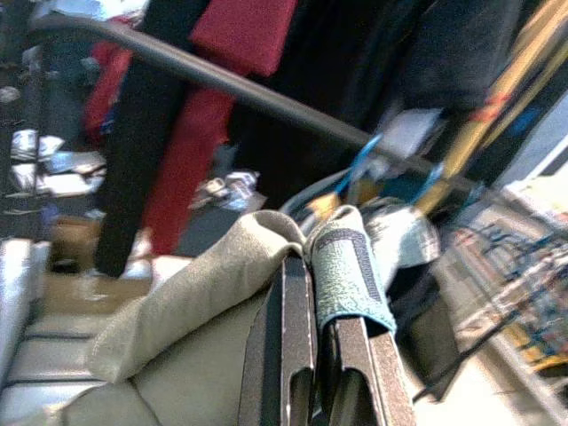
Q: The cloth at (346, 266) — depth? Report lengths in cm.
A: 8.4 cm
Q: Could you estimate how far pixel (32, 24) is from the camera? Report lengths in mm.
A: 258 mm
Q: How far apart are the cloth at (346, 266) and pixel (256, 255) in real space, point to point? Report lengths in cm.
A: 2.8 cm
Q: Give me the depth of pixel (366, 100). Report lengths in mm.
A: 518 mm
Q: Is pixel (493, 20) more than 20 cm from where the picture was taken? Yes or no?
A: yes
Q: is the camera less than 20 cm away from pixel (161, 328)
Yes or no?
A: yes
